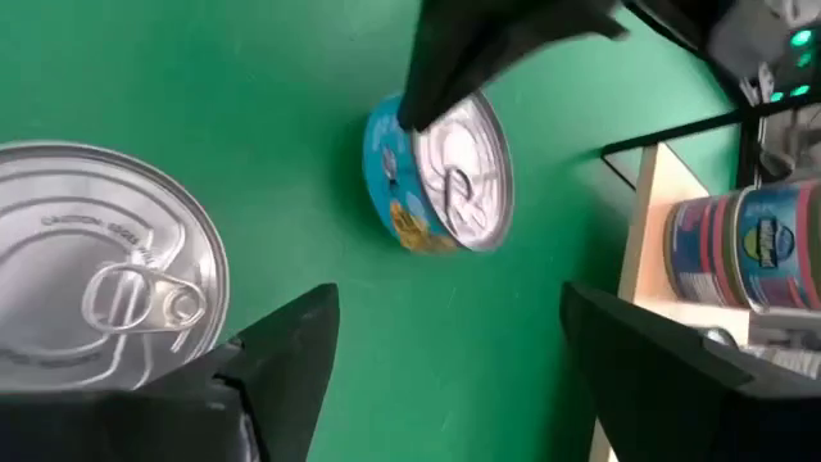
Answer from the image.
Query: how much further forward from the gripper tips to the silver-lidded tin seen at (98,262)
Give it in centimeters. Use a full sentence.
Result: Along the tool axis, the silver-lidded tin seen at (98,262) sits beyond the tool tip by 2.2 cm.
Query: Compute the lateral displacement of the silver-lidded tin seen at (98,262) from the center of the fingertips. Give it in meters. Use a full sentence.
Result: Lining my fingers up with the silver-lidded tin seen at (98,262) takes a sideways move of 0.108 m to the left.
